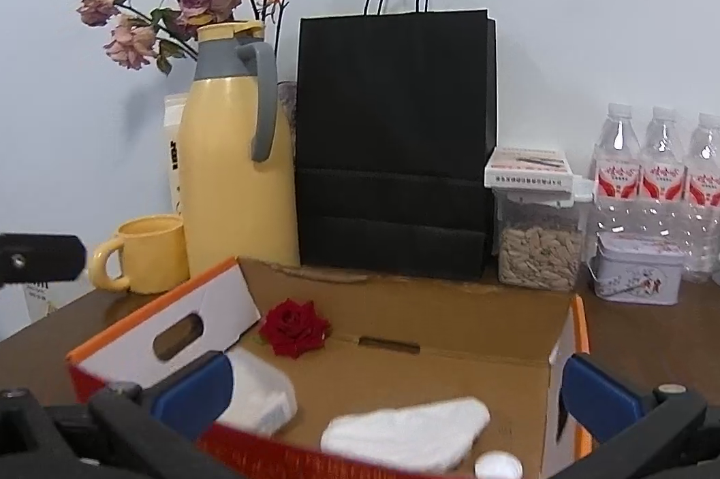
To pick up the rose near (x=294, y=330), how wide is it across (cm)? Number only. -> 5.2
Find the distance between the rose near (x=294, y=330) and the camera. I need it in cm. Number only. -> 44.2
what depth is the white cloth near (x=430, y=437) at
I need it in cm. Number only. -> 31.6
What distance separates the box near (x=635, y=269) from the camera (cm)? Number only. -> 54.4
